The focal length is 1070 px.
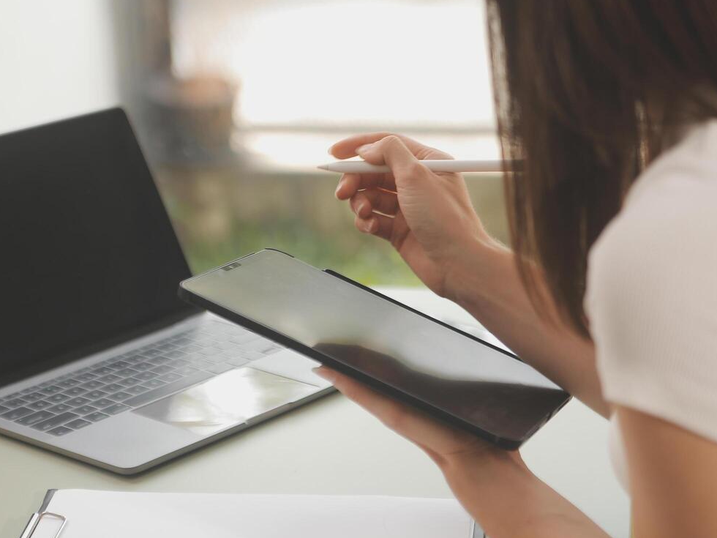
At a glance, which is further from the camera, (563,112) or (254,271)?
(254,271)

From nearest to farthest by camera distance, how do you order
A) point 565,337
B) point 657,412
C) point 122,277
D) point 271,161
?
point 657,412 < point 565,337 < point 122,277 < point 271,161

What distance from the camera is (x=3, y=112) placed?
178 centimetres

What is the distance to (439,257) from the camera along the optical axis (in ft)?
2.87

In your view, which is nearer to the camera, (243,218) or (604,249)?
(604,249)

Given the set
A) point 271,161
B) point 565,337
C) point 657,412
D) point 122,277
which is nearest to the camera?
point 657,412

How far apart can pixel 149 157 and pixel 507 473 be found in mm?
2271

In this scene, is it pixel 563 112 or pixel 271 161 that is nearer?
pixel 563 112

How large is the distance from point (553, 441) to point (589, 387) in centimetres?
9

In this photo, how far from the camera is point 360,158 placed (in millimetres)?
902

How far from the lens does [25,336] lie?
0.95 meters

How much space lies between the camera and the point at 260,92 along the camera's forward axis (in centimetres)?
276

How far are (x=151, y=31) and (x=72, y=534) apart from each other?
2.18 meters

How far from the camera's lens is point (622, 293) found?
0.49m

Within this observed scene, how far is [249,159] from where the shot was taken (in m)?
2.84

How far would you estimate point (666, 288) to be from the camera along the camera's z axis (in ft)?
1.58

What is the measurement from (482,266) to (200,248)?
211cm

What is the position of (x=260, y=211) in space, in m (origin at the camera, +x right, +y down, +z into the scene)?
(-0.27, -0.16, 2.92)

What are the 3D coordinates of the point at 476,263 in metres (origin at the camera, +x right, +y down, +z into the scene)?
(0.09, 0.00, 0.86)

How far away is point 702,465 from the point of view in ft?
1.60

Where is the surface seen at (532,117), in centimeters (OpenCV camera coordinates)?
(9, -8, 56)

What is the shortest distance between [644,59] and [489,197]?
7.53 ft

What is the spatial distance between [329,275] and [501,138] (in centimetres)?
33
